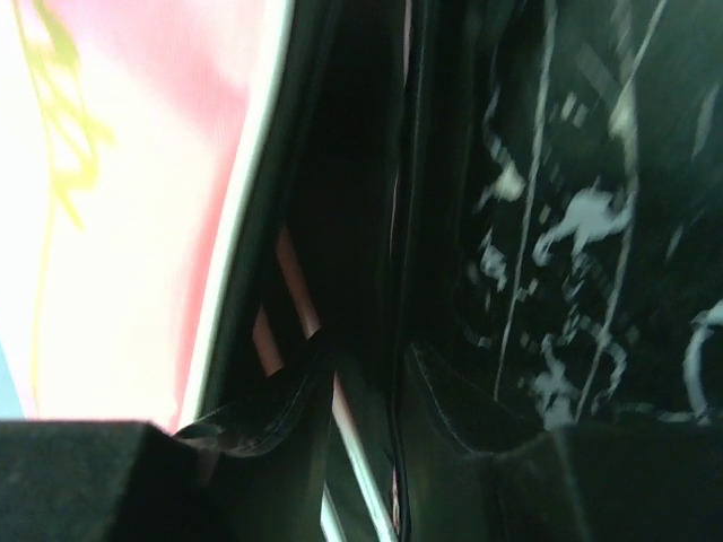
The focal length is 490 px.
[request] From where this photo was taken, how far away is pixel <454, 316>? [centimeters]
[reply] Estimated at 13.3 cm.
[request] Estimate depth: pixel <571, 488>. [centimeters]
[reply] 3.2 cm.
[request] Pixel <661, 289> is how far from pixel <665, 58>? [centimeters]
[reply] The distance is about 4.1 cm.
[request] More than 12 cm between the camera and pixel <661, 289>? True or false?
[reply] false
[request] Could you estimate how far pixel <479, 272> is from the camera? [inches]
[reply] 4.8 in from the camera.
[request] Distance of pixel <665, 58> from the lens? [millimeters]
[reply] It's 76 mm away.
